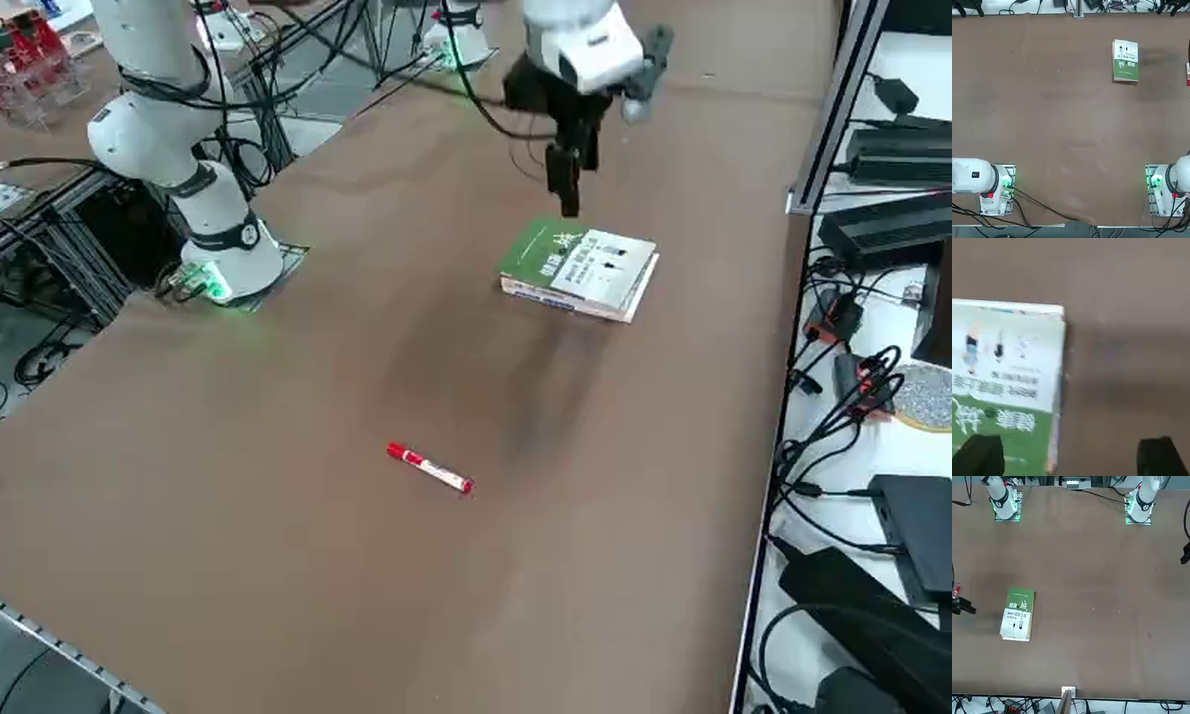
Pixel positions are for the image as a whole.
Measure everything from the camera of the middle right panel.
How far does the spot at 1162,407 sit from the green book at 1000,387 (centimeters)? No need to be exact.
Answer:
around 23 cm
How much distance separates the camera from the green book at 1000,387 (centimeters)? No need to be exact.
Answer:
around 45 cm
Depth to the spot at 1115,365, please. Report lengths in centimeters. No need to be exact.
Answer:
around 45 cm
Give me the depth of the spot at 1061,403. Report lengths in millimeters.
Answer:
around 479 mm
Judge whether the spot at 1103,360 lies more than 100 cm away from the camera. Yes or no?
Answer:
no
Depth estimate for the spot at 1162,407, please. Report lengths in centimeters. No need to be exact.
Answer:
around 45 cm
